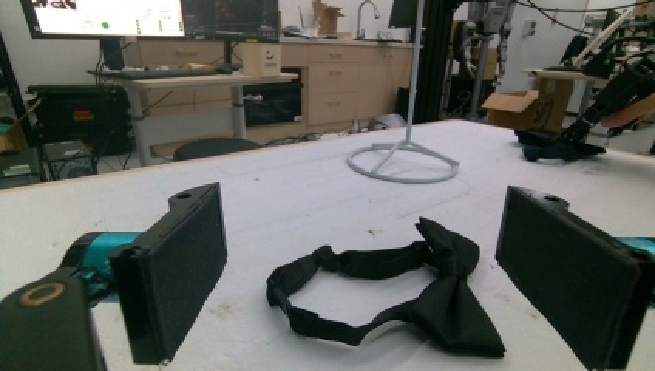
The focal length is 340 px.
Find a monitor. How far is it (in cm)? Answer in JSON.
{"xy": [96, 19], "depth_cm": 133.1}
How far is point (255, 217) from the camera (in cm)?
28.7
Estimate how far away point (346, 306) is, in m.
0.190
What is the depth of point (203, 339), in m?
0.166
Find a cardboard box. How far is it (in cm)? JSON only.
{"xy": [533, 108], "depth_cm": 204.3}
